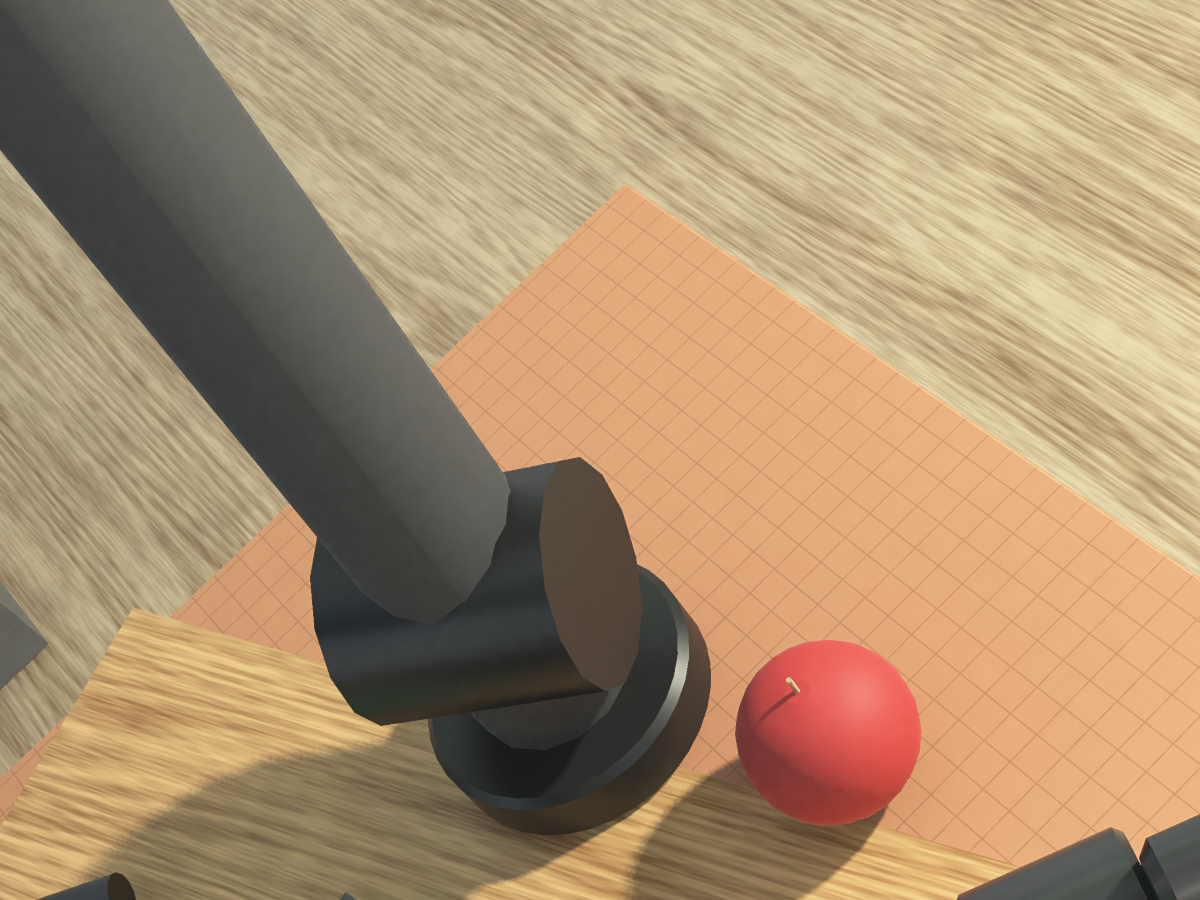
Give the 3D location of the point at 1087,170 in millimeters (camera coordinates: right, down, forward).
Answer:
(417, -239, 2057)

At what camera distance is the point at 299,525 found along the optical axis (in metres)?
1.34

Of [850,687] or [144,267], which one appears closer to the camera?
[144,267]

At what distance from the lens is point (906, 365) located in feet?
6.63

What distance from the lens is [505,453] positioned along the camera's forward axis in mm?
1304

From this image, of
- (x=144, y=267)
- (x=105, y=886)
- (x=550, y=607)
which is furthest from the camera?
(x=105, y=886)

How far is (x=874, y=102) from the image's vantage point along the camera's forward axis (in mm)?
2215

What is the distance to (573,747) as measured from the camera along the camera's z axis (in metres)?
1.13

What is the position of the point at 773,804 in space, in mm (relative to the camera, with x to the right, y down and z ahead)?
(76, 156, 1057)

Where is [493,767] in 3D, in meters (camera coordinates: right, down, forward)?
(-0.050, 0.151, 1.140)

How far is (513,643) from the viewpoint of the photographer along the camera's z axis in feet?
3.42

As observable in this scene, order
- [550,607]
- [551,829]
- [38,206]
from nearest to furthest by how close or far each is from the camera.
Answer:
[550,607], [551,829], [38,206]

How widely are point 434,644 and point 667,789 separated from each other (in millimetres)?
150

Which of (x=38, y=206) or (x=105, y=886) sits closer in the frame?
(x=105, y=886)

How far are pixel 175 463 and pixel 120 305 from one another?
0.851 feet

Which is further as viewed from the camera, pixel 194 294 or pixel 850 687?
pixel 850 687

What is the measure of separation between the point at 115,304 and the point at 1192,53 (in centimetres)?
113.4

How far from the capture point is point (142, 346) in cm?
247.3

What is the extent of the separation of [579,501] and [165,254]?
258 mm

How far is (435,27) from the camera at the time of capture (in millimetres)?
2565

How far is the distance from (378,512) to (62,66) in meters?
0.25

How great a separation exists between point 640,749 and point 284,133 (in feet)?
5.18

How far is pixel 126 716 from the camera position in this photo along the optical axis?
1314 mm
